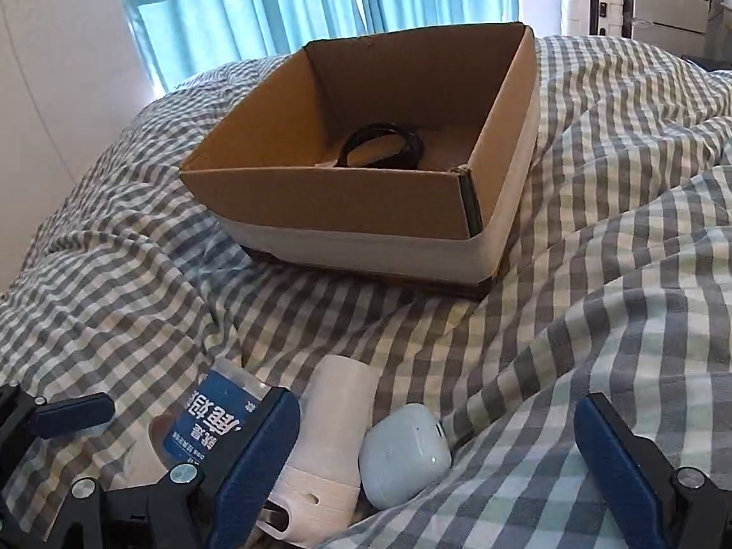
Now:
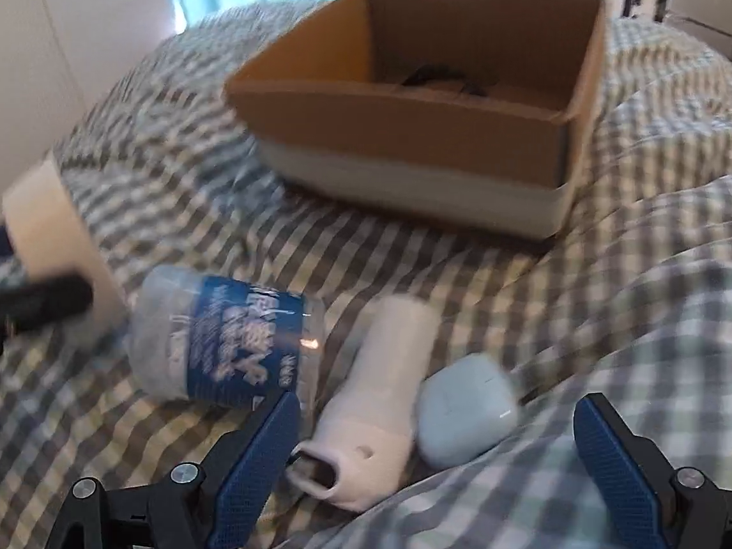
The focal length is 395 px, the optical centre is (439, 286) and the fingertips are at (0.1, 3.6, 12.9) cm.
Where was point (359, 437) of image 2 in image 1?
[307, 485]
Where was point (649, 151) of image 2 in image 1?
[591, 175]
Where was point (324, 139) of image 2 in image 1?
[268, 213]
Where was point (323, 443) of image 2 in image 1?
[278, 490]
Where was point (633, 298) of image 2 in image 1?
[553, 337]
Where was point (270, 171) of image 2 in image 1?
[235, 242]
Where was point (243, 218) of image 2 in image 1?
[212, 288]
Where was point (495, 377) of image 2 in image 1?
[427, 425]
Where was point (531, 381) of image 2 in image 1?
[464, 425]
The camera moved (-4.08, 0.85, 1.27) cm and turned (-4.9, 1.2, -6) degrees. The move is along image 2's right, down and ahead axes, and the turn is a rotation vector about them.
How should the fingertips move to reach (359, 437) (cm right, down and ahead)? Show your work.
Same point in image 1: (307, 485)
Lens distortion: too large to triangulate
Depth by eye ≈ 14.8 cm
Right of the camera ≈ -3.2 cm
Down from the camera ≈ 6.0 cm
From the fingertips = (right, down, depth) − fingertips = (-3.2, 6.0, 14.8) − (0.1, 3.6, 12.9) = (-3.3, 2.4, 1.9) cm
Between the fingers? no
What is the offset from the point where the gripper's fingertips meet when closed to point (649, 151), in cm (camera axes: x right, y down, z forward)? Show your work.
Same point in image 1: (591, 175)
Lens distortion: too large to triangulate
Depth by eye ≈ 24.6 cm
Right of the camera ≈ 15.3 cm
Down from the camera ≈ -9.8 cm
From the fingertips = (right, down, depth) − fingertips = (15.3, -9.8, 24.6) − (0.1, 3.6, 12.9) = (15.2, -13.4, 11.7) cm
Between the fingers? no
